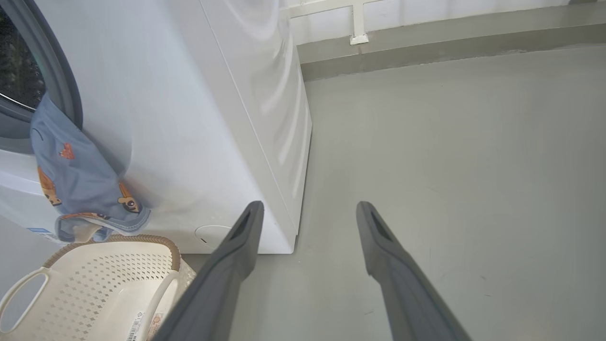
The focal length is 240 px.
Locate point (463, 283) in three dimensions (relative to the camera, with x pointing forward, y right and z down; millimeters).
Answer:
(347, 241, 170)

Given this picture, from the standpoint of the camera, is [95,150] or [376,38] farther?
[376,38]

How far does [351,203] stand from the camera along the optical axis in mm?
492

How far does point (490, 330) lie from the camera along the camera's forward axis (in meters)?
0.30

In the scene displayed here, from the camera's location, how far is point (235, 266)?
0.07 meters

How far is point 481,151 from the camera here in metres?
0.52

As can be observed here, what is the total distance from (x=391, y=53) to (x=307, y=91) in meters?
0.34

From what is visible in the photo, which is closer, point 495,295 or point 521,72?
point 495,295

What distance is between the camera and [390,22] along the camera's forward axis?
946 mm

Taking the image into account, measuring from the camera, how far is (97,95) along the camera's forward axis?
0.22 m

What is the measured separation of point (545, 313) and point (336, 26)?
1.01m

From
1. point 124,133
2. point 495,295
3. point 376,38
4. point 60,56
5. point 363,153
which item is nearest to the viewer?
point 60,56

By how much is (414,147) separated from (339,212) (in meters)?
0.26

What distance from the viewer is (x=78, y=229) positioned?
0.865 ft

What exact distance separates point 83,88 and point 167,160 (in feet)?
0.34

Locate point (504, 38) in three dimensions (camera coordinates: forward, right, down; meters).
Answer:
(0.766, 0.682, -0.445)

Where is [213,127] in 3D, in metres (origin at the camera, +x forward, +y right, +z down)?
(0.219, -0.084, -0.040)

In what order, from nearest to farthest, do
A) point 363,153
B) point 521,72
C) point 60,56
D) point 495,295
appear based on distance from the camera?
point 60,56, point 495,295, point 363,153, point 521,72

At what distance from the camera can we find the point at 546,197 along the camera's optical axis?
410mm

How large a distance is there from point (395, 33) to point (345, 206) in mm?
799

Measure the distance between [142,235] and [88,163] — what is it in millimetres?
161

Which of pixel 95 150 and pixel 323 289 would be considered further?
pixel 323 289

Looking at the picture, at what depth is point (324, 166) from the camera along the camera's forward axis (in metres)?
0.58
